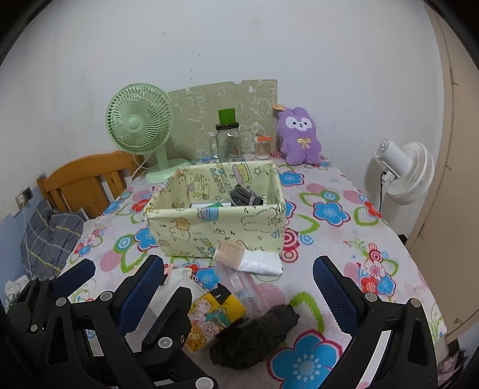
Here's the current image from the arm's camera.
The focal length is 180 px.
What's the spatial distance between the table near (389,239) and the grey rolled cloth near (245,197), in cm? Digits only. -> 29.1
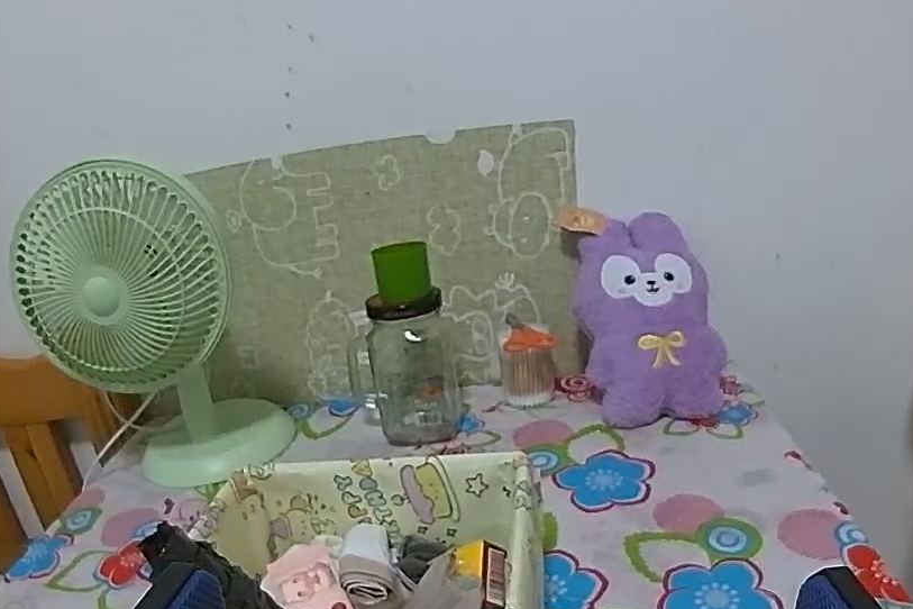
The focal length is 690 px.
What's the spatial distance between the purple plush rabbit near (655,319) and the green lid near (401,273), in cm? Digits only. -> 24.0
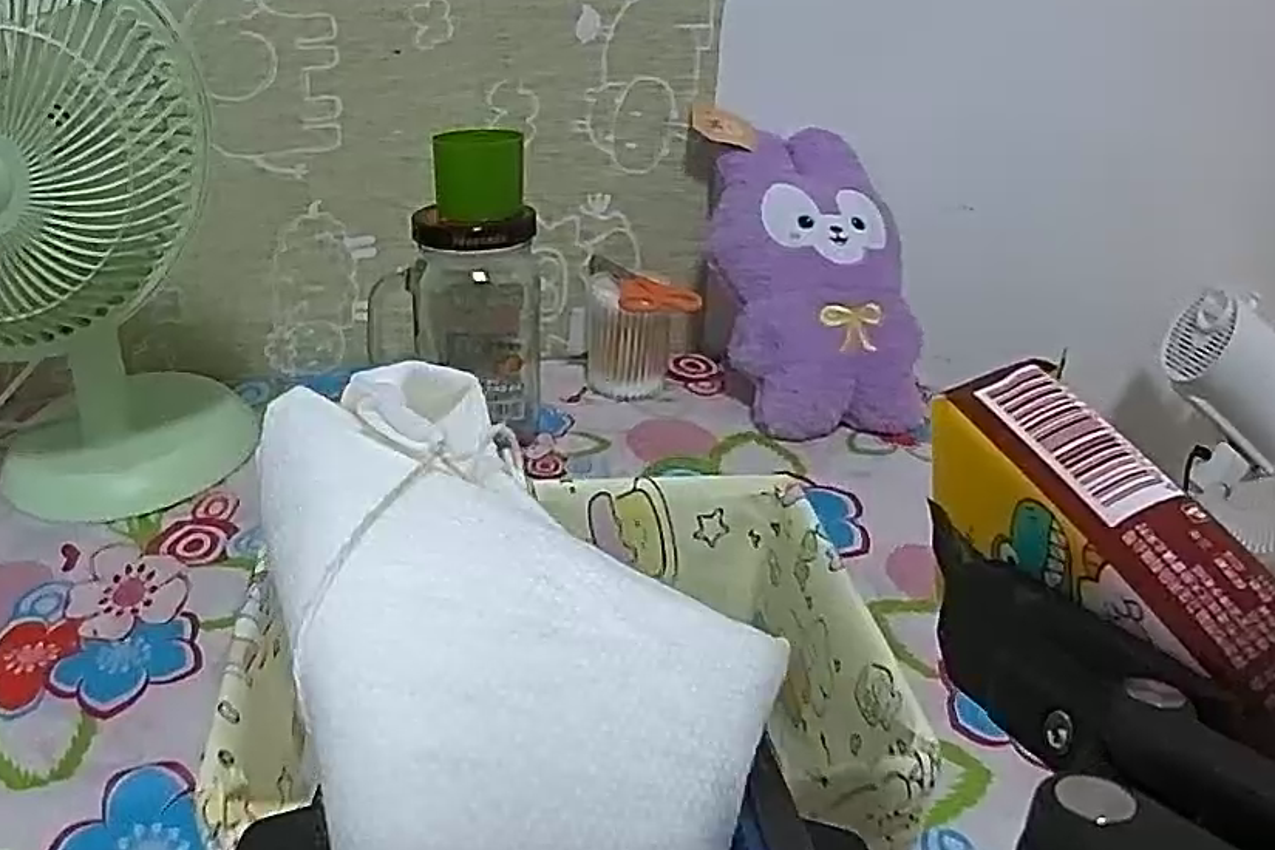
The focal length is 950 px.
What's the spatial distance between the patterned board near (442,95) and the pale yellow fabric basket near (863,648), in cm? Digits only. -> 48.4
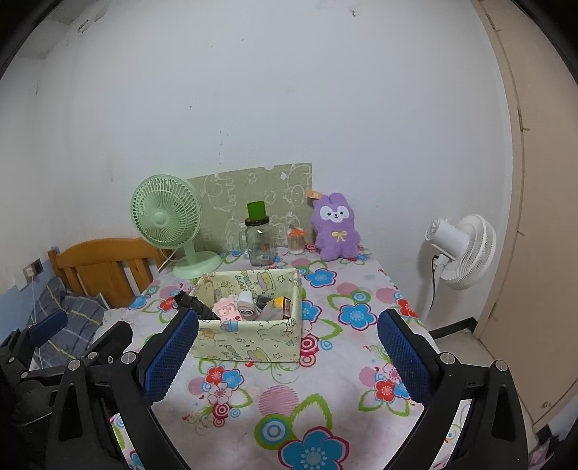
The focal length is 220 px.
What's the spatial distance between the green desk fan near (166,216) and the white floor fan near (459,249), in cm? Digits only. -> 91.6
